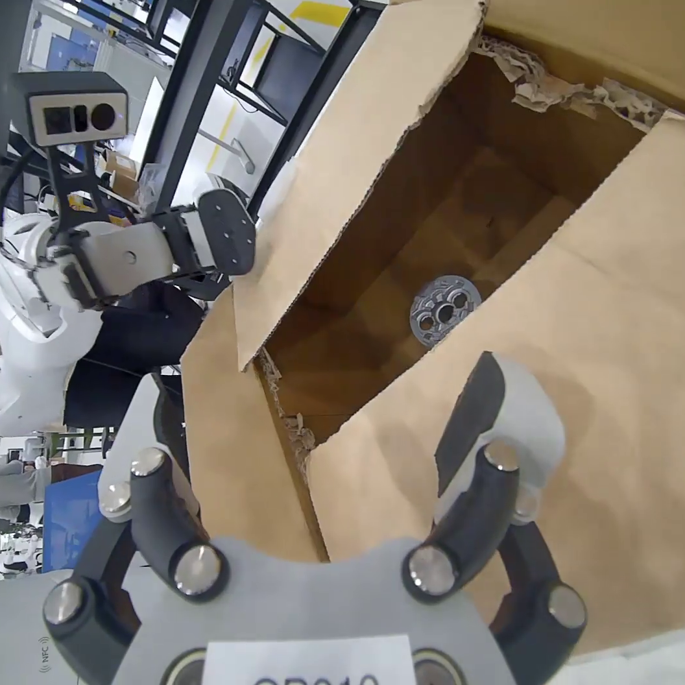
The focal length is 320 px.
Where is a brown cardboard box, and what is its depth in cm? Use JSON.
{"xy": [424, 174], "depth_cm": 27.8}
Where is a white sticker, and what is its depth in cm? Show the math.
Location: (360, 660)
Edges: (205, 660), (412, 660)
Span in the image = 412 - 205 = 207 px
Actual span: about 3.2 cm
Distance = focal length * actual span / span in the image = 320 * 3.2 / 207 = 4.9 cm
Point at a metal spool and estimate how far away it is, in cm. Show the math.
Location: (444, 300)
Edges: (413, 331), (468, 280)
Span in the image = sqrt((468 - 413)^2 + (331 - 280)^2) = 75 px
Actual span: about 6.1 cm
Distance = focal length * actual span / span in the image = 320 * 6.1 / 75 = 26.0 cm
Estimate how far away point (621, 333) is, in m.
0.09
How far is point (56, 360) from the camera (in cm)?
36.2
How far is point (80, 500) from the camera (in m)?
1.10
